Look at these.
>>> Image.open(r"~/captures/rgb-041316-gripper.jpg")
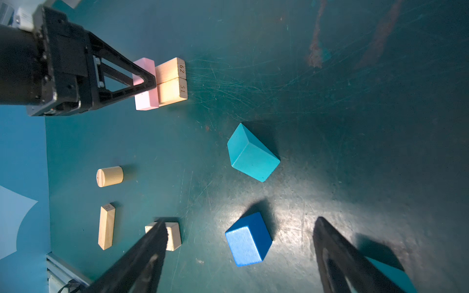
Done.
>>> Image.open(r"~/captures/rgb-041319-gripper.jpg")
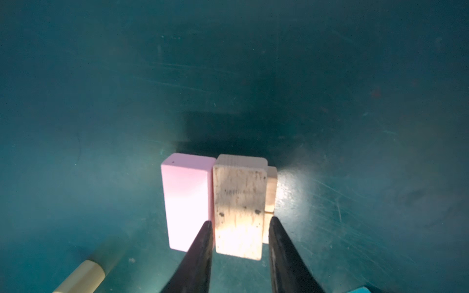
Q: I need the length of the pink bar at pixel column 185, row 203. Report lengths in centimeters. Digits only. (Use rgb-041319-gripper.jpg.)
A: 6.0
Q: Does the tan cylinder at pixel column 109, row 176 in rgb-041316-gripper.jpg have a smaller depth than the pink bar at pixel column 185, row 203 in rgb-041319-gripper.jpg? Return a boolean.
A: false
